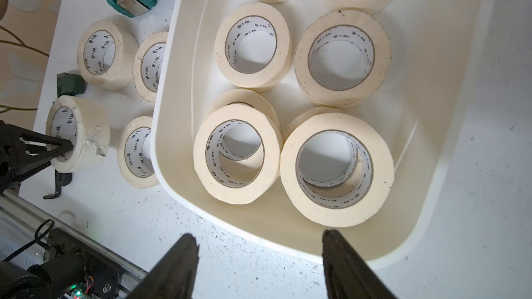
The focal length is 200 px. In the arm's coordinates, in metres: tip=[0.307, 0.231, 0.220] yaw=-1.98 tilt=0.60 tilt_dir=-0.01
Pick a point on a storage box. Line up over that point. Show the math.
Storage box: pixel (426, 114)
Spot straight below the gripper: (285, 191)
Error right in the image: about 0.149 m
Error up in the image: about 0.082 m
Image right, in the arm's axes = (cos(yaw), sin(yaw)) = (cos(-1.98), sin(-1.98)) = (-0.398, -0.917)
Image up, in the arm's axes = (-sin(yaw), cos(yaw)) = (0.917, -0.398)
Move = error right * image right + error up * image up = 0.149 * (-0.398, -0.917) + 0.082 * (0.917, -0.398) = (0.016, -0.169) m
New position = tip + move = (0.307, 0.231) + (0.016, -0.169) = (0.323, 0.062) m
Distance to move = sqrt(0.016^2 + (-0.169)^2) = 0.170 m
Lined up already (within 0.02 m)? 0.170 >= 0.02, so no
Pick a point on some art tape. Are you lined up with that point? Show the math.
Art tape: pixel (337, 171)
Spot straight below the gripper: (285, 191)
Error right in the image: about 0.065 m
Error up in the image: about 0.017 m
Image right, in the arm's axes = (cos(yaw), sin(yaw)) = (cos(-1.98), sin(-1.98)) = (-0.398, -0.917)
Image up, in the arm's axes = (-sin(yaw), cos(yaw)) = (0.917, -0.398)
Move = error right * image right + error up * image up = 0.065 * (-0.398, -0.917) + 0.017 * (0.917, -0.398) = (-0.010, -0.066) m
New position = tip + move = (0.307, 0.231) + (-0.010, -0.066) = (0.297, 0.165) m
Distance to move = sqrt((-0.010)^2 + (-0.066)^2) = 0.067 m
Lined up (within 0.02 m)? 0.067 >= 0.02, so no
